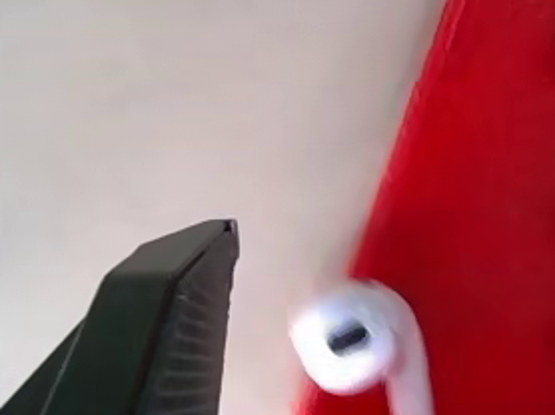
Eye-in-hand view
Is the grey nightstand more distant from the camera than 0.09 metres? No grey nightstand visible.
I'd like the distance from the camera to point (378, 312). 0.139 metres.
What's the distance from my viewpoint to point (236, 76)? 0.154 metres.
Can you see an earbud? Yep.
